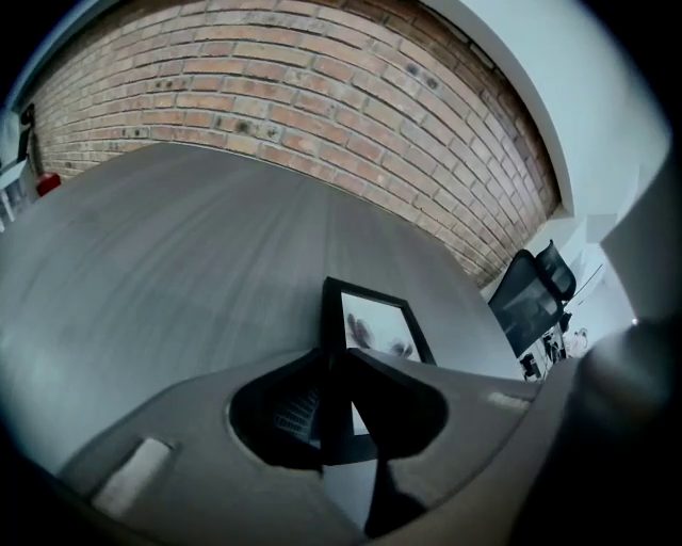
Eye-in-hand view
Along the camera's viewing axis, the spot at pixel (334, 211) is 34.6 centimetres out.
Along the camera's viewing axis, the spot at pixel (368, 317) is 15.5 centimetres out.
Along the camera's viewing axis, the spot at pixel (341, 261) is 22.9 centimetres out.
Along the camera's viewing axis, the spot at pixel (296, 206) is 29.3 centimetres out.
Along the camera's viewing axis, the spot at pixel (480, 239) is 65.1 centimetres out.
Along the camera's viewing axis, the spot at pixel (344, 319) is 14.5 centimetres out.
